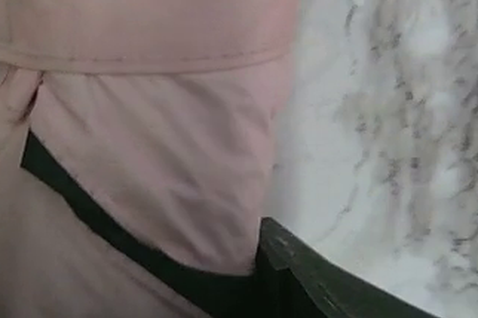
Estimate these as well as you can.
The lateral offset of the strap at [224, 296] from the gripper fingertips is 1.8 centimeters right.
